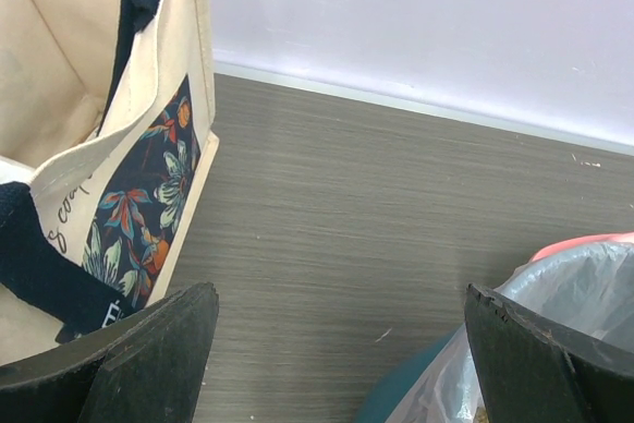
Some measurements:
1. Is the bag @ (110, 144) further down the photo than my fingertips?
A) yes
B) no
B
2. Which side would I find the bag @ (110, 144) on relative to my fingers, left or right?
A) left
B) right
A
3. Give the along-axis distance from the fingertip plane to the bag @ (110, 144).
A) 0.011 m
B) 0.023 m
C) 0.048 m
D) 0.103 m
D
